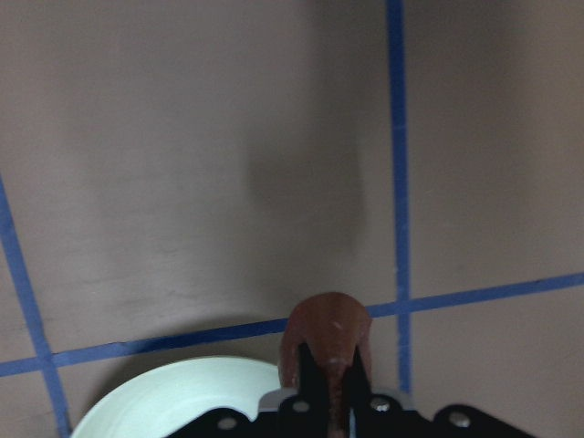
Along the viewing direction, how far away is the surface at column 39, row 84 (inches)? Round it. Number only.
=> 9
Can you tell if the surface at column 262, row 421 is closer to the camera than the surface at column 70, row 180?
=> Yes.
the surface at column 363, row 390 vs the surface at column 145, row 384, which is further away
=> surface at column 145, row 384
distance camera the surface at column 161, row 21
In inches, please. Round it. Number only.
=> 9
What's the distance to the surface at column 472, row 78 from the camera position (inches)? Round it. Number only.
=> 10
